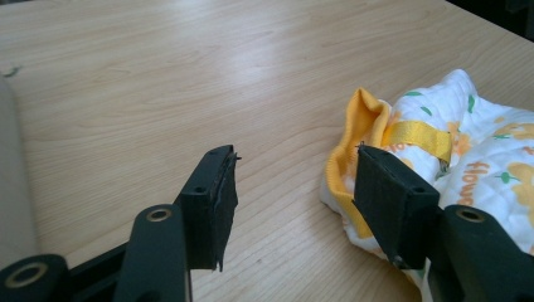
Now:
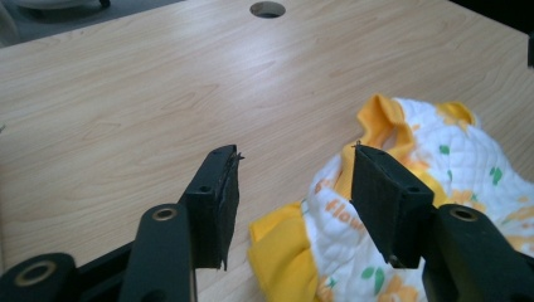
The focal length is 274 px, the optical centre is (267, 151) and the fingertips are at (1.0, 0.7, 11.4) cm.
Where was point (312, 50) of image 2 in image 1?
[307, 25]
